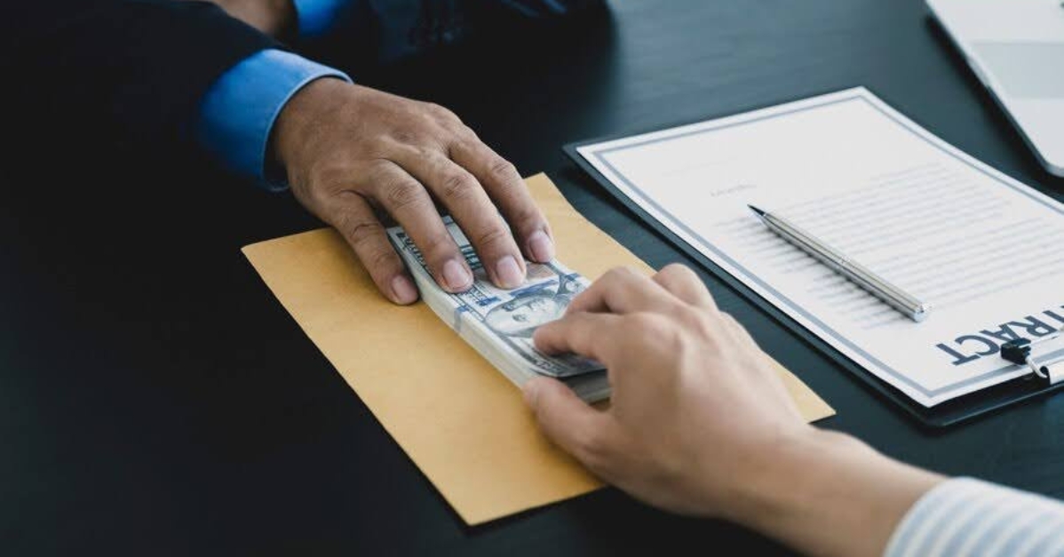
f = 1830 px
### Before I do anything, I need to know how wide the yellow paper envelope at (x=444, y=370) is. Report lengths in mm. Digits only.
153

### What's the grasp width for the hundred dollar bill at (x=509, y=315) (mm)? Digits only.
59

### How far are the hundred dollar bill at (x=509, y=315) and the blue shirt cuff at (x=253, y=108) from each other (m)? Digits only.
0.246

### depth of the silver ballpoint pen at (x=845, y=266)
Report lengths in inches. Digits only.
38.8

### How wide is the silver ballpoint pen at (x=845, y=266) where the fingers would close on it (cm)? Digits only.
0.9

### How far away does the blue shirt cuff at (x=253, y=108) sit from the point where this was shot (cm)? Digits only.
108.9

